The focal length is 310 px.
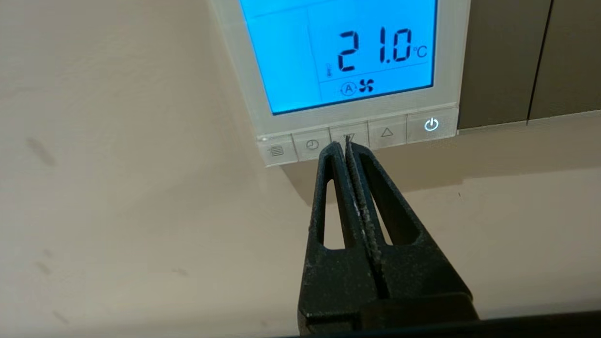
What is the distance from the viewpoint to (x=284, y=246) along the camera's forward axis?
23.5cm

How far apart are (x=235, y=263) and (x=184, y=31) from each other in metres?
0.173

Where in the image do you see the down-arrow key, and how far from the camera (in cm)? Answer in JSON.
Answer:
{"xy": [353, 133], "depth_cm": 13.2}

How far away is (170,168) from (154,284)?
0.419ft

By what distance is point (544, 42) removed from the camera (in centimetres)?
11.6

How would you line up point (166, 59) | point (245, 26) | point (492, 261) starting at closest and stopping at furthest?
point (245, 26) → point (166, 59) → point (492, 261)

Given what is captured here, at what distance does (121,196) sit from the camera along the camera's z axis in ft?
0.698

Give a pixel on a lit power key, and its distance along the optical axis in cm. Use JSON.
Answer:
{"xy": [431, 124], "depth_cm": 13.1}

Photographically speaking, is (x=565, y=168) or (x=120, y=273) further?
(x=120, y=273)

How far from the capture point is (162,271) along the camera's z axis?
257 millimetres

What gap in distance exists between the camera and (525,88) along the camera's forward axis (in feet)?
0.411

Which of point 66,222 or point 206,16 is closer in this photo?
point 206,16

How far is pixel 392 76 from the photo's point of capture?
12.1 cm

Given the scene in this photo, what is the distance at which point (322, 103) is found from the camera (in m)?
0.126

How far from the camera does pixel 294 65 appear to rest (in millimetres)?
118

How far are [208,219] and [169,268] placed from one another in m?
0.069

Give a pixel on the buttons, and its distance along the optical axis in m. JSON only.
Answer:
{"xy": [387, 133], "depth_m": 0.133}

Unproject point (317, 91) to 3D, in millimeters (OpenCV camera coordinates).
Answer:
(7, -31, 124)

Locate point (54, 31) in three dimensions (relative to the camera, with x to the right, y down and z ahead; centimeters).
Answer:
(-12.1, -6.8, 15.4)

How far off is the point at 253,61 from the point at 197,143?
8.7cm
